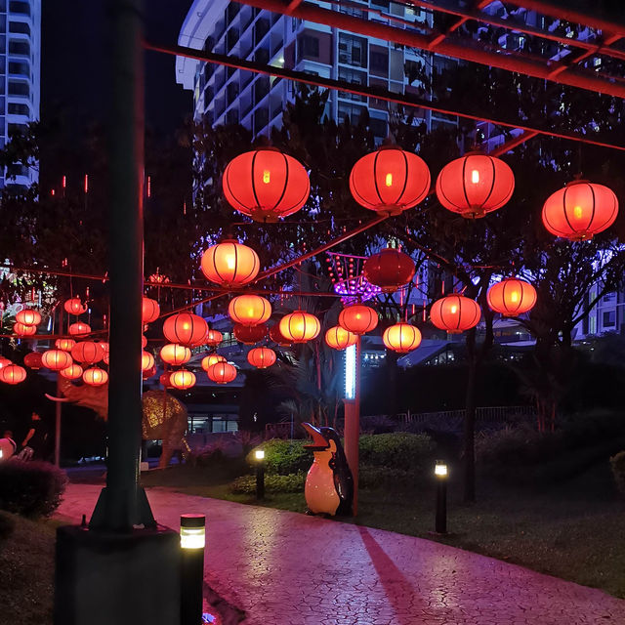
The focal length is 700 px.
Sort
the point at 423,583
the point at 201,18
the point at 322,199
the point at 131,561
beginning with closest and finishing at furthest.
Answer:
the point at 131,561
the point at 423,583
the point at 322,199
the point at 201,18

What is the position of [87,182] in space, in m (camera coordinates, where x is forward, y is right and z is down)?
(14.92, -4.82, -2.79)

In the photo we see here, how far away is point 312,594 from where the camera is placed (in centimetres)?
654

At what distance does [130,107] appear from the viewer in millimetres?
3219

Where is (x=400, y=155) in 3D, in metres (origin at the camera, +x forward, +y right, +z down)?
(5.59, 0.71, -1.26)

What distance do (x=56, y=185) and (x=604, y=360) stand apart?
56.5ft

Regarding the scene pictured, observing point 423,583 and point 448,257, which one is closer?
point 423,583

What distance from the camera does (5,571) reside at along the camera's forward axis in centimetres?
615

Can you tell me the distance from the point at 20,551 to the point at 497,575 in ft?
15.8

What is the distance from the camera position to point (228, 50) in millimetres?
69688

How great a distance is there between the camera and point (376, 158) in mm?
5598

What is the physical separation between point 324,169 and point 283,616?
6.21m

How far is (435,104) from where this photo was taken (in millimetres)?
4625

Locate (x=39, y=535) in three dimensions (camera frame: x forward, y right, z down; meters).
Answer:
(7.97, -3.12, 2.55)

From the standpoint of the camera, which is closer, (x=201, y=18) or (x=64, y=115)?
(x=64, y=115)

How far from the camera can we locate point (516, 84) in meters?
11.9

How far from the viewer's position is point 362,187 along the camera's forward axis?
18.6 feet

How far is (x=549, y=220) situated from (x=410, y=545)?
4610mm

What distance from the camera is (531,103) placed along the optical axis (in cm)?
1165

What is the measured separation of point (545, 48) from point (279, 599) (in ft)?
40.2

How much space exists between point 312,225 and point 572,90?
590cm

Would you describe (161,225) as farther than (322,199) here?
Yes

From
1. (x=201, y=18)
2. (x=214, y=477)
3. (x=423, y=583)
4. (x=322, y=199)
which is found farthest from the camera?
(x=201, y=18)
